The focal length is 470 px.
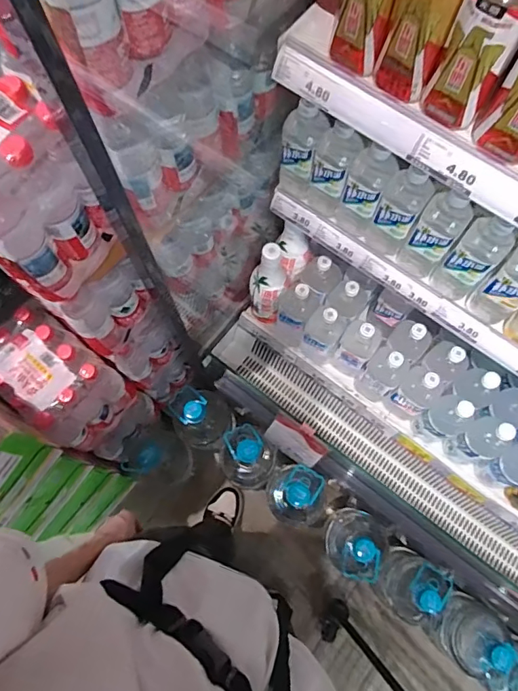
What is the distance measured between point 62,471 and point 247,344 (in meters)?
0.540

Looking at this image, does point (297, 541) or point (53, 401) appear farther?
point (297, 541)

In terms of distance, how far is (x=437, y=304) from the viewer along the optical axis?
809mm

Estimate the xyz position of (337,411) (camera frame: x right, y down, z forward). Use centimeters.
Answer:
(20.1, 16.8, 119.8)

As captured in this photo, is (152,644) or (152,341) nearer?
(152,644)

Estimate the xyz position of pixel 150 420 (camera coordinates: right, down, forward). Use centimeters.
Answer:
(-28.8, 19.8, 123.6)

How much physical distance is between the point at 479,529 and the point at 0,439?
104.9cm

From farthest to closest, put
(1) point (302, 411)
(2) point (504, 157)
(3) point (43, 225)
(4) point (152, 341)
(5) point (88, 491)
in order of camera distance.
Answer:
1. (1) point (302, 411)
2. (5) point (88, 491)
3. (4) point (152, 341)
4. (3) point (43, 225)
5. (2) point (504, 157)

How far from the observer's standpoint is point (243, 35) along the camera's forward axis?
0.610 meters

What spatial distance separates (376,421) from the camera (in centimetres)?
113.5

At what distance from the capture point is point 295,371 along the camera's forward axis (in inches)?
47.66

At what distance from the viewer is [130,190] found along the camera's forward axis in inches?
24.80

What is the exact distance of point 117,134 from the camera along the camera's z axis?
1.889 ft

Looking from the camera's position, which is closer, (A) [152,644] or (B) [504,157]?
(A) [152,644]

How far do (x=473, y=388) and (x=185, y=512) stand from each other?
90.8cm

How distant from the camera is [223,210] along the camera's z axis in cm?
86.1

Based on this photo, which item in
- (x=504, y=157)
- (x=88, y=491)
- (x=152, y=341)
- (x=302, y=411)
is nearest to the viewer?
(x=504, y=157)

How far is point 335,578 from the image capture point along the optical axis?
1343mm

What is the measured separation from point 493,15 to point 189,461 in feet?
3.748

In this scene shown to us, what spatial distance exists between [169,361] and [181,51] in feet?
2.228

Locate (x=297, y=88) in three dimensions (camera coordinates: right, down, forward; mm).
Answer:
(51, -333, 606)

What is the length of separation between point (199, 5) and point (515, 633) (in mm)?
1558

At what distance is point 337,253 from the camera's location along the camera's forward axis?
0.865 m
